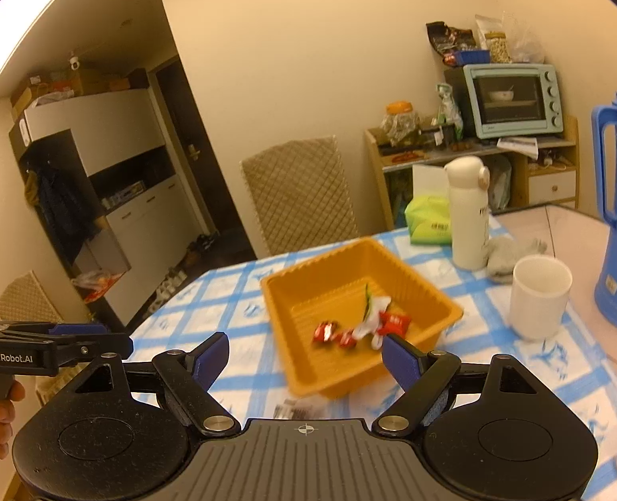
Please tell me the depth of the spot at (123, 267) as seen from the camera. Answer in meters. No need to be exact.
2.17 meters.
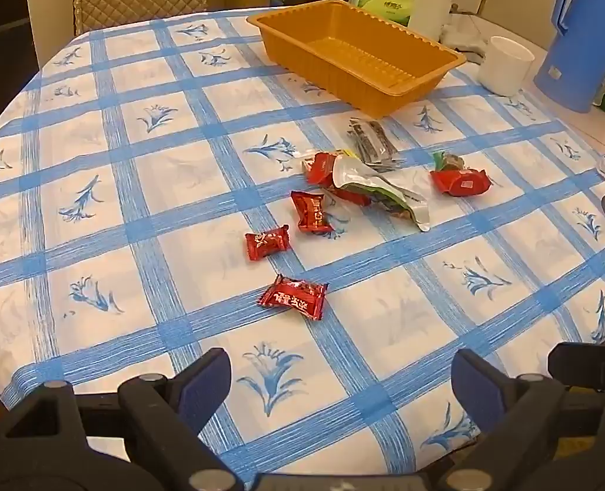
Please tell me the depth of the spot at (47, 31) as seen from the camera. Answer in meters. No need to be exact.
1.26 meters.
